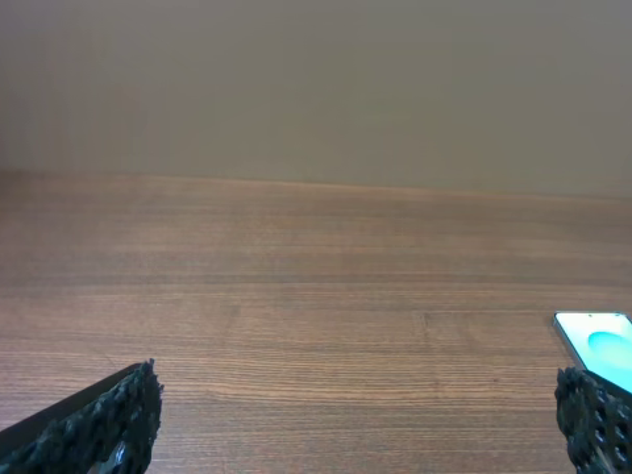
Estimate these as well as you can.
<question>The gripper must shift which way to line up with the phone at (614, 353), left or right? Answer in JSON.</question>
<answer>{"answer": "right"}</answer>
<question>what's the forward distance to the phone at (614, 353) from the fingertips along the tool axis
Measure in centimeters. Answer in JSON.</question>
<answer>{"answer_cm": 20.1}</answer>
